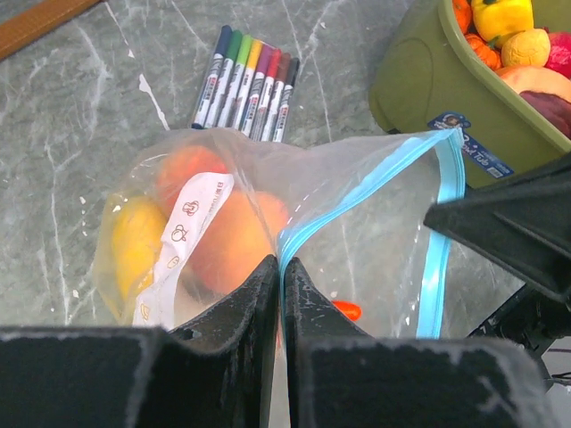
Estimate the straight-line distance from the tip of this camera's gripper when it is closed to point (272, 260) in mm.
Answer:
12

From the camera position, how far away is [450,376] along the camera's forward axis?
3.1cm

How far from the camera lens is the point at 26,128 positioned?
0.346m

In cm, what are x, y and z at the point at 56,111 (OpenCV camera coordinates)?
(-21.1, -9.4, 36.0)

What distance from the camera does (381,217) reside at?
470 mm

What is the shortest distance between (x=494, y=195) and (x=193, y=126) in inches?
11.62

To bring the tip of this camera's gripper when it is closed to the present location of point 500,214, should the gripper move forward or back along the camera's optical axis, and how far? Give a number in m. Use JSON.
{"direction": "forward", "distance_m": 0.050}

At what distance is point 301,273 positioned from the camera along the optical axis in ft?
0.404

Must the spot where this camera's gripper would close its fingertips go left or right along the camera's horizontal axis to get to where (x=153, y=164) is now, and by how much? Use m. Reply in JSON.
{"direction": "left", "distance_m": 0.122}

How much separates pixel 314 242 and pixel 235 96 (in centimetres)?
18.2

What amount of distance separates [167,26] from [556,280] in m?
0.433

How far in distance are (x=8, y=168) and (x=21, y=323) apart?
131 mm

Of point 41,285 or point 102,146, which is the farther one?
point 102,146

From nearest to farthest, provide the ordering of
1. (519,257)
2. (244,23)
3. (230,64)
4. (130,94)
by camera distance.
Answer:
(519,257), (130,94), (230,64), (244,23)

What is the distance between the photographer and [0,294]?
0.306m

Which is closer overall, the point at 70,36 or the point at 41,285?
the point at 41,285

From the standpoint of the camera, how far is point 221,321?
0.085 meters

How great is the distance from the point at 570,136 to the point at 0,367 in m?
0.661

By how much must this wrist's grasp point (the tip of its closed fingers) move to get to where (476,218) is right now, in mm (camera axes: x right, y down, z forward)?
(105, -16, 55)

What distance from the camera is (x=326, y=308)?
95mm

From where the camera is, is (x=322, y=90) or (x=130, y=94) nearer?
(x=130, y=94)

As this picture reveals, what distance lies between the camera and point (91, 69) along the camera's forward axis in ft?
1.257

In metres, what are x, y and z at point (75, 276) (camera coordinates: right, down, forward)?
(-0.178, 0.053, 0.329)

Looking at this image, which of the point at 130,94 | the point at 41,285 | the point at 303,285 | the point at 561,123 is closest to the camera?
the point at 303,285

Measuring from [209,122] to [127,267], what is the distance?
18.8 cm

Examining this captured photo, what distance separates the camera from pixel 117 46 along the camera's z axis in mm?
400

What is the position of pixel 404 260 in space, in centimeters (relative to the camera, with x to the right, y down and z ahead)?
(14.6, 5.7, 46.6)
